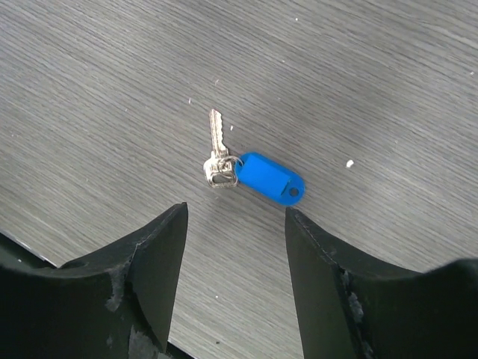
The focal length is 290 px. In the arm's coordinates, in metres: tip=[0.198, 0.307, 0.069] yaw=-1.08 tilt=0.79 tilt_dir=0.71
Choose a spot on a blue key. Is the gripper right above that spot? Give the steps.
Blue key: pixel (263, 175)
Spot straight below the gripper: (252, 197)
Error right in the picture ≈ 0.008 m
Error up in the picture ≈ 0.016 m
Picture right, in the arm's axes = (cos(yaw), sin(yaw)) = (cos(-1.08), sin(-1.08)) = (0.471, -0.882)
Picture up, in the arm's axes = (-sin(yaw), cos(yaw)) = (0.882, 0.471)
Move = error right × picture right + error up × picture up = 0.008 × (0.471, -0.882) + 0.016 × (0.882, 0.471) = (0.018, 0.000) m
New position = tip + move = (0.198, 0.307) + (0.018, 0.000) = (0.216, 0.307) m
Length of the move = √(0.018² + 0.000²) = 0.018 m
Lined up (within 0.02 m)? 0.018 < 0.02, so yes
